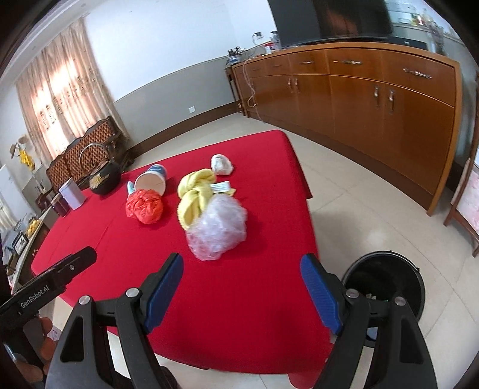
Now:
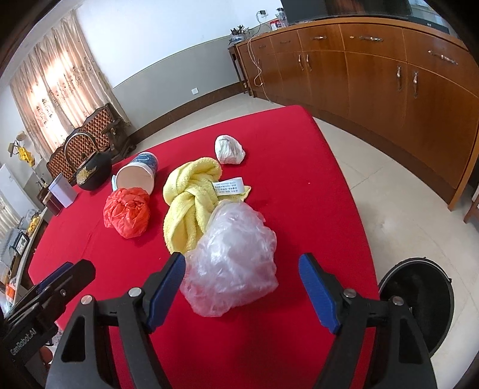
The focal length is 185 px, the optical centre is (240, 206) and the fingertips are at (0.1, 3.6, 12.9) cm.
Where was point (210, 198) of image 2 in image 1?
[208, 193]
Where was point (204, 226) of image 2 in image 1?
[203, 209]
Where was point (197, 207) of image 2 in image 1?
[200, 198]
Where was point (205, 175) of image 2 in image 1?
[205, 180]
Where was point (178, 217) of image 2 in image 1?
[188, 204]
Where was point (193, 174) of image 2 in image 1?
[198, 179]
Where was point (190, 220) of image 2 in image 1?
[195, 206]
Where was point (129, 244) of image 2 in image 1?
[146, 229]
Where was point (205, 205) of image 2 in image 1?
[205, 196]
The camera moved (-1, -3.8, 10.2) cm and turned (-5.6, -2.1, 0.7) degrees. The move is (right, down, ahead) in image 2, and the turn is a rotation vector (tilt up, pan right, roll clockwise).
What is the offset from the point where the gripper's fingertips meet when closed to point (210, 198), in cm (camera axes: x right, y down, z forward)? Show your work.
Match in image 1: (208, 193)
Lens distortion: small
Corrected for the turn = (208, 193) rotated by (5.6, 2.1, -0.7) degrees = (214, 175)
Disparity in y = 175 - 198 = -23 px
Pixels from centre = 175 - 206 = -31 px
Depth = (focal length · move down - pixels from centre · move ahead) / disparity = (185 · (-3.8) - (-31) · 10.2) / (-23) = (-703 - (-316.2)) / (-23) = -386.8 / (-23) = 16.8 cm
Right of the camera = (x - centre x) · depth / focal length = (210 - 240) · 16.8 / 185 = -2.7 cm
Down from the camera = (y - centre y) · depth / focal length = (198 - 206) · 16.8 / 185 = -0.7 cm
From the fingertips = (right, down, depth) - fingertips = (-2.7, -0.7, 16.8) - (0.1, 3.6, 12.9) = (-2.8, -4.3, 3.9) cm
Between the fingers? no
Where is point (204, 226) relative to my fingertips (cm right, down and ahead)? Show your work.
Match in image 1: (203, 209)
Lens distortion: small
Corrected for the turn = (203, 209) rotated by (5.6, 2.1, -0.7) degrees = (210, 191)
Disparity in y = 191 - 226 = -35 px
Pixels from centre = 191 - 206 = -15 px
Depth = (focal length · move down - pixels from centre · move ahead) / disparity = (185 · (-3.8) - (-15) · 10.2) / (-35) = (-703 - (-153)) / (-35) = -550 / (-35) = 15.7 cm
Right of the camera ≈ -3.2 cm
Down from the camera ≈ 1.8 cm
From the fingertips = (right, down, depth) - fingertips = (-3.2, 1.8, 15.7) - (0.1, 3.6, 12.9) = (-3.3, -1.8, 2.8) cm
Between the fingers? no
